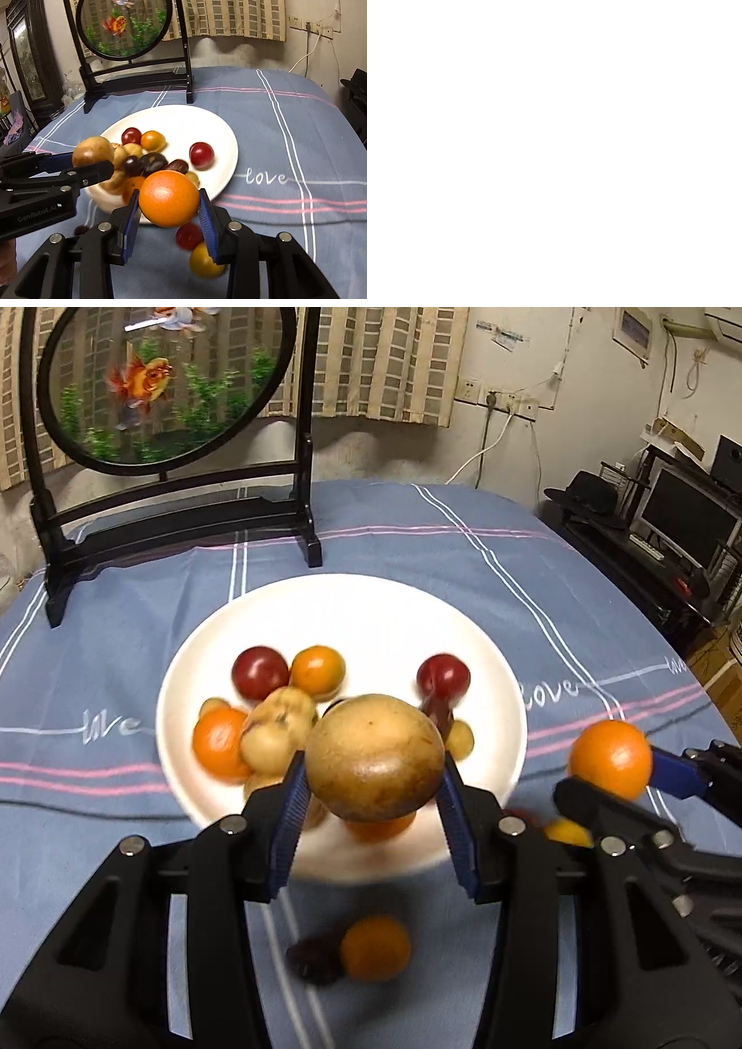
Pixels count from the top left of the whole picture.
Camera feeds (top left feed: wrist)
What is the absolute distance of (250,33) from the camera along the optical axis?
0.692m

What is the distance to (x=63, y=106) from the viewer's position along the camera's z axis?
1171 mm

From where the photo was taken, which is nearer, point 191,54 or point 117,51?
point 117,51

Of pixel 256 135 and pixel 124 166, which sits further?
pixel 256 135

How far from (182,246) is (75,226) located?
16.8 cm

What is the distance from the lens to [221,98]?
41.5 centimetres

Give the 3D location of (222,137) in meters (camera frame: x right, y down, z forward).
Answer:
(0.066, -0.020, 0.284)

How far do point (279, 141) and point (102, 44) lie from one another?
1.738 ft

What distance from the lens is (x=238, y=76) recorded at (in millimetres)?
501

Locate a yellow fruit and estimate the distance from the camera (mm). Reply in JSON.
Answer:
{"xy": [202, 263], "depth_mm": 141}

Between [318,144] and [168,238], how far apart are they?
12.17 inches

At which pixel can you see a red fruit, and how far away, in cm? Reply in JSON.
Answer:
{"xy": [188, 236], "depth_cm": 17.1}

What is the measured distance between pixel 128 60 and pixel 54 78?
4.167ft

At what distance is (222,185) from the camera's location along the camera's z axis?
203 millimetres

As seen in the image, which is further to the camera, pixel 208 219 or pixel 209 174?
pixel 209 174

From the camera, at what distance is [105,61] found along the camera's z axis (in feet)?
3.666

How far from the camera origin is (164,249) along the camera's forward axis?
182mm

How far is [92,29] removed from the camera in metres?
0.372

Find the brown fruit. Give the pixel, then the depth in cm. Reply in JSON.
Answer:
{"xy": [93, 152], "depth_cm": 14.2}

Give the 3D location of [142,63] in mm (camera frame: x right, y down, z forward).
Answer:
(-115, -249, 446)
